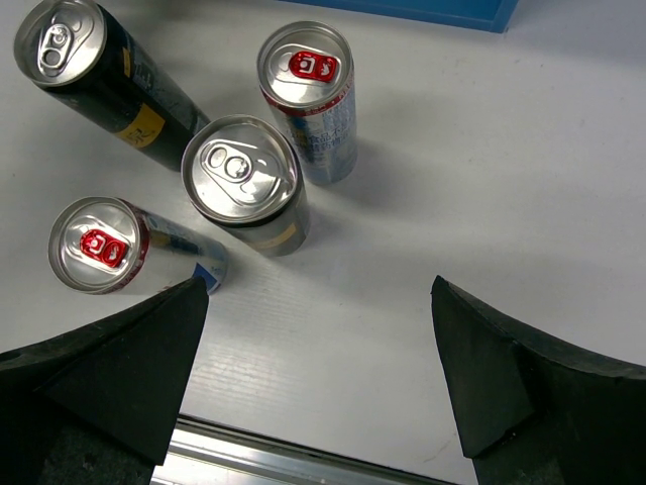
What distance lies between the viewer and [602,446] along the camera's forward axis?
5.8 centimetres

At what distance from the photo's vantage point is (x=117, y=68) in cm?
21.8

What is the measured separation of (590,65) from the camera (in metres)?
0.331

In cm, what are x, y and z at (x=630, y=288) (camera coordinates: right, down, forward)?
(22.8, 3.7, 29.9)

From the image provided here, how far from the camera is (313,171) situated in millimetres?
303

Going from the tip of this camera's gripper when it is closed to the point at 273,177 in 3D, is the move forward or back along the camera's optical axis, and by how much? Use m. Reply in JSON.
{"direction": "forward", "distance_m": 0.036}

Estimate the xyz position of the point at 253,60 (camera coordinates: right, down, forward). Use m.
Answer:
(-0.071, -0.164, 0.360)

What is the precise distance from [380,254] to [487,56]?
0.643ft

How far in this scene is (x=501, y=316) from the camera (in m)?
0.105

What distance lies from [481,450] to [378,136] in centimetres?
27.7

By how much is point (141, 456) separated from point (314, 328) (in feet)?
0.718

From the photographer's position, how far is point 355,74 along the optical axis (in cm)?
34.9

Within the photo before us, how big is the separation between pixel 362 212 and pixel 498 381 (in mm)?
246

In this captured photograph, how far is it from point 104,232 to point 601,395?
8.54 inches

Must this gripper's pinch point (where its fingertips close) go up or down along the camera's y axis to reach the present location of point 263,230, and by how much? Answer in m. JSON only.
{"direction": "up", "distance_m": 0.023}

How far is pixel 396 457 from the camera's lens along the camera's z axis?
11.65 inches

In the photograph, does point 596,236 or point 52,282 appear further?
point 52,282

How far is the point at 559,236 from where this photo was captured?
311 millimetres

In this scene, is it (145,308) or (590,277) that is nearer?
(145,308)

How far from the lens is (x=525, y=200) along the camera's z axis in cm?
31.7

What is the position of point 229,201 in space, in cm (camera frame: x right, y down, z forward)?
(-4.8, -1.8, 18.6)

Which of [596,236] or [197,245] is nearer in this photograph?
[197,245]

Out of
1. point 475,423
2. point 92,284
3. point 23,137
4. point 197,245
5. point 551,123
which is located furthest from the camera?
point 23,137

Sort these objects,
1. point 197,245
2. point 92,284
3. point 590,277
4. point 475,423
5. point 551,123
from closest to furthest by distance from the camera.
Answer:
1. point 475,423
2. point 92,284
3. point 197,245
4. point 590,277
5. point 551,123

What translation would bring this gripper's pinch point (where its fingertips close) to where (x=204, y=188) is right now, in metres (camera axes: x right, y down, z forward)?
(-0.055, -0.043, 0.038)

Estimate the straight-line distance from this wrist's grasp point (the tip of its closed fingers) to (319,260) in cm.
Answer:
17.6

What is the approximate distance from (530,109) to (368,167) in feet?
0.470
